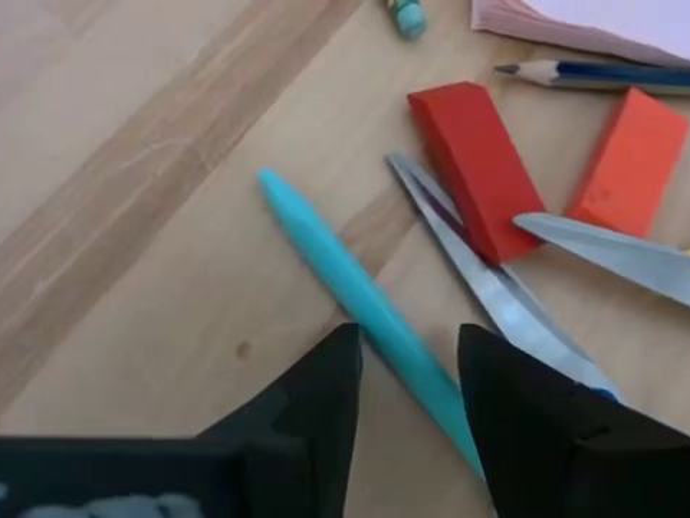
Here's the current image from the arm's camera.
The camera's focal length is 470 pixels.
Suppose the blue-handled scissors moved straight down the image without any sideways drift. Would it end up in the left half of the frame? no
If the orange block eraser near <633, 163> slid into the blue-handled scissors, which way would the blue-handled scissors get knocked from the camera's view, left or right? left
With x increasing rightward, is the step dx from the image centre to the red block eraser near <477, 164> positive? yes
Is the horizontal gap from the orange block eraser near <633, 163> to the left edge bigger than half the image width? yes
